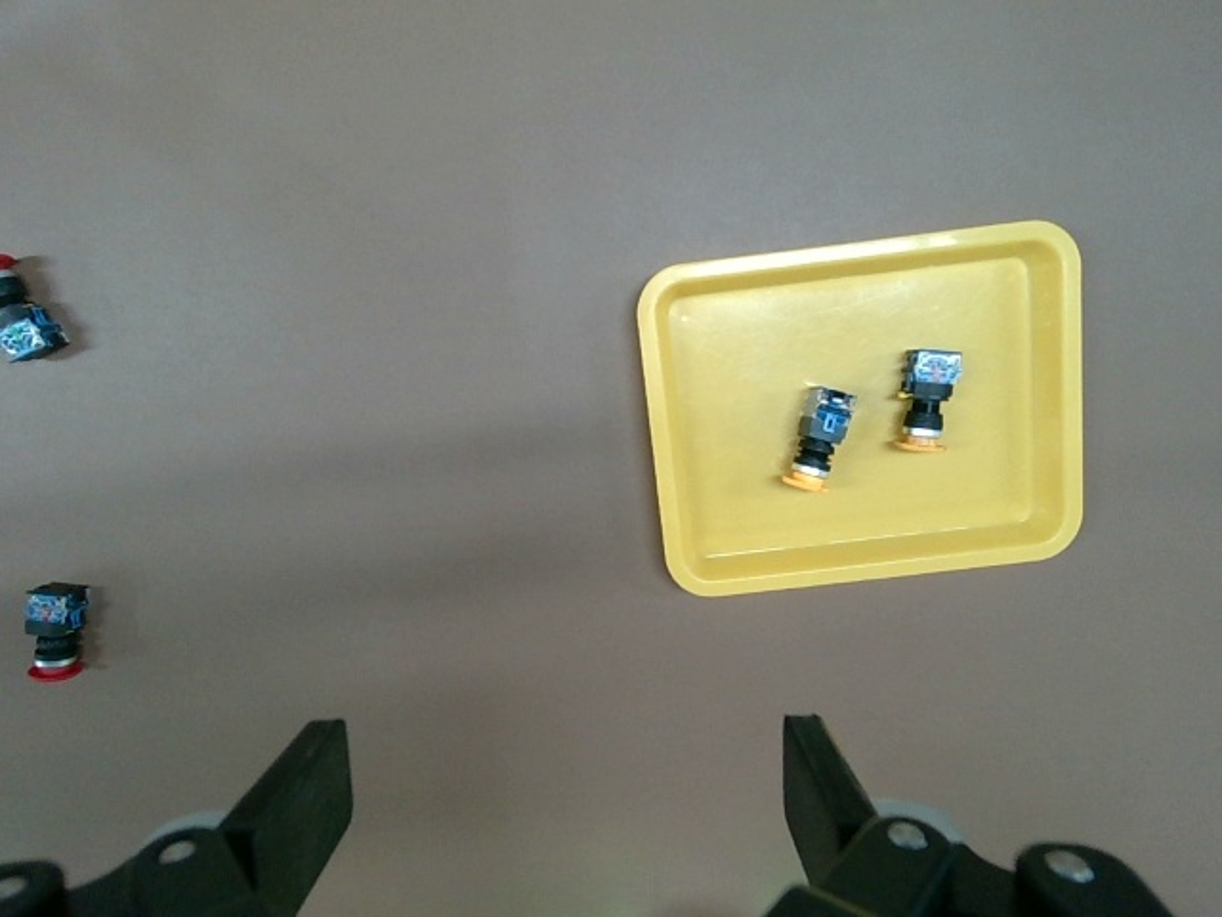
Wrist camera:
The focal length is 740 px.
range to the yellow tray at <739, 333>: 0.59 meters.
the yellow tray at <739, 333> width across: 0.34 meters.
